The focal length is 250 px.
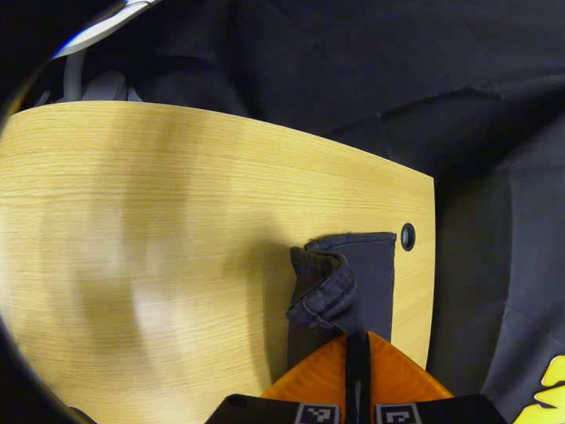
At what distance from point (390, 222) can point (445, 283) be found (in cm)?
29.7

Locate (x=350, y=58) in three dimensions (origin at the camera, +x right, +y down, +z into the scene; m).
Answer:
(0.127, -0.446, 0.507)

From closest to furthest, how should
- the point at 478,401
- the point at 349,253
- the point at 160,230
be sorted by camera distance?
the point at 478,401 → the point at 160,230 → the point at 349,253

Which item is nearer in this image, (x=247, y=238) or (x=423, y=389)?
(x=423, y=389)

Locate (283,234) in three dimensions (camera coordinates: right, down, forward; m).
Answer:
(0.001, 0.026, 0.249)

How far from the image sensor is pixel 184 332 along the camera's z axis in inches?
7.09

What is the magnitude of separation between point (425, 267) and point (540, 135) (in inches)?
17.29

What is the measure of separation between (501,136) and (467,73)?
19.3cm

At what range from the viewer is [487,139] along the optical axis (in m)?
0.404

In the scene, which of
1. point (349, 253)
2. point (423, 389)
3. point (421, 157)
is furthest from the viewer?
point (421, 157)

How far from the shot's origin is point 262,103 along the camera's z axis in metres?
0.752

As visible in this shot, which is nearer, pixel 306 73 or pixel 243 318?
pixel 243 318

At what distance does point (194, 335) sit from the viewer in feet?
0.606

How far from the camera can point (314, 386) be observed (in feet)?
0.255

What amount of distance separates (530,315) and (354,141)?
73.6cm

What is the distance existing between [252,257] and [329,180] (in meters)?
0.138

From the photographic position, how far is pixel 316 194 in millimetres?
278

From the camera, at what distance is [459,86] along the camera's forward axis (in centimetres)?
41.8

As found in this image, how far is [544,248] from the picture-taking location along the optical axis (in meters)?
0.280

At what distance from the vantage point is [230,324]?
0.675 ft

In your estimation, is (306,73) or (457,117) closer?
(457,117)

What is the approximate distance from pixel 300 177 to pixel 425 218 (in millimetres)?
346

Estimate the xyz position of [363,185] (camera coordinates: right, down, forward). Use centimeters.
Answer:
(11.0, -4.4, 33.1)
